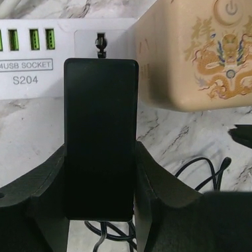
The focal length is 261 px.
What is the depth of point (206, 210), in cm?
3.7
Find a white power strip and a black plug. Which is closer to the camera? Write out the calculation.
White power strip: pixel (20, 74), depth ≈ 16.1 cm
Black plug: pixel (100, 99), depth ≈ 10.5 cm
Comparison: 10.5 < 16.1
Closer to the camera: black plug
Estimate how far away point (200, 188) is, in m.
0.232
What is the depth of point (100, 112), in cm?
10.6
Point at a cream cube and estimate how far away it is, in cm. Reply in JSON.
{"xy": [209, 45], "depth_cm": 11.4}
